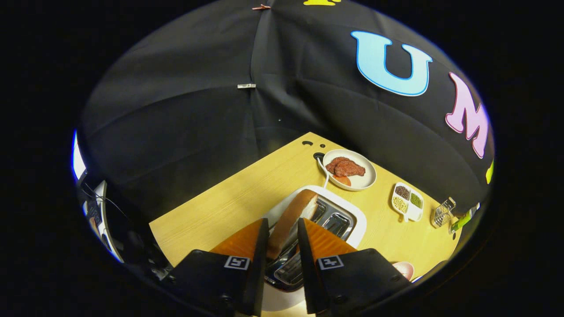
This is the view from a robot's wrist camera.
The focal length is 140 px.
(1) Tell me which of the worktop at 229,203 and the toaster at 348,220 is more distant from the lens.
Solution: The worktop, it's more distant.
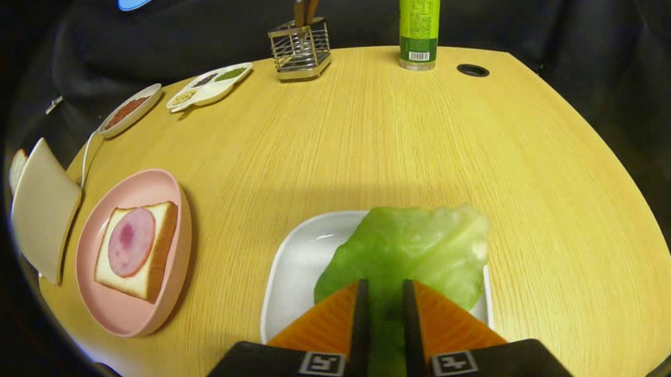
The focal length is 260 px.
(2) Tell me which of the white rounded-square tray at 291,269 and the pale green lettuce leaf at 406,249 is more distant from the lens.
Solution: The white rounded-square tray, it's more distant.
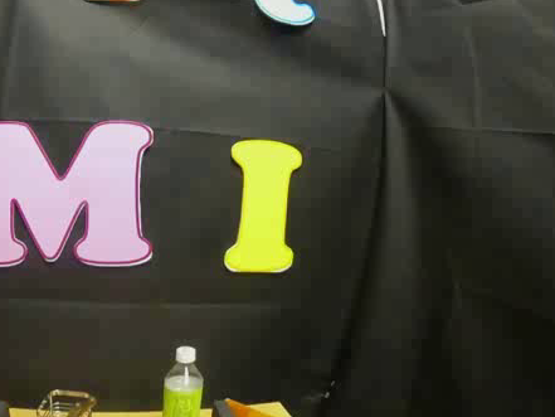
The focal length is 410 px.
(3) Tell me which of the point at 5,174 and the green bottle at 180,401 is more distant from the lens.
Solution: The point at 5,174, it's more distant.
